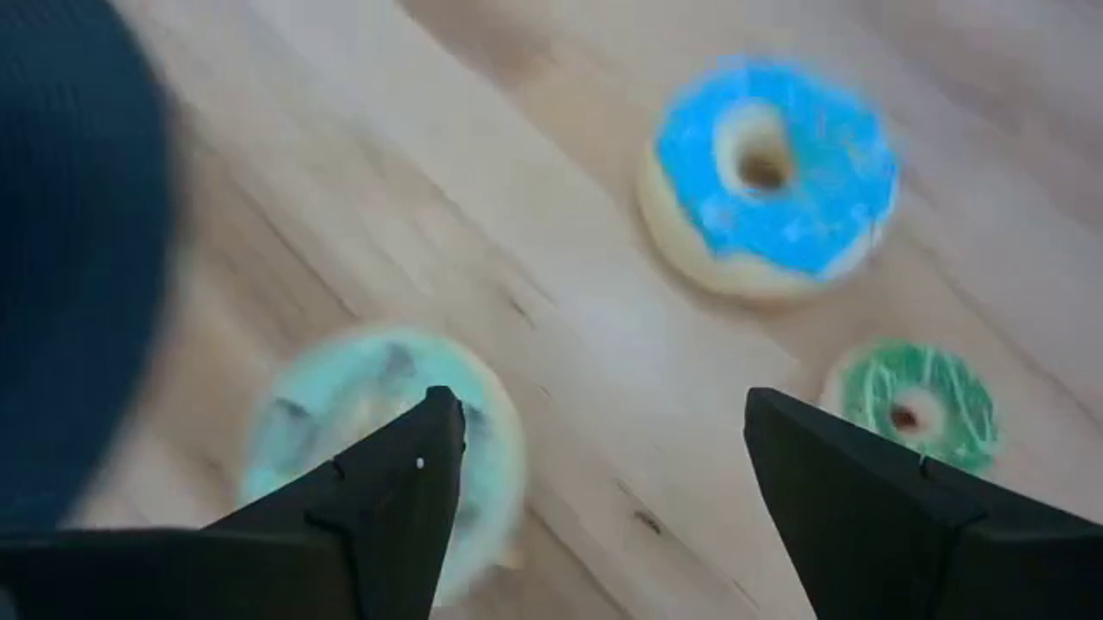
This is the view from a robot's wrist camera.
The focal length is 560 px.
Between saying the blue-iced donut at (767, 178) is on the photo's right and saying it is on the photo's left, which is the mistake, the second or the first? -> the second
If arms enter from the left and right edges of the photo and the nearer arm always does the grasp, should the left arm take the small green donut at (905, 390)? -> no
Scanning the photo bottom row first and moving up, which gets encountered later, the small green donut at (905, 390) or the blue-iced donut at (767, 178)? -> the blue-iced donut
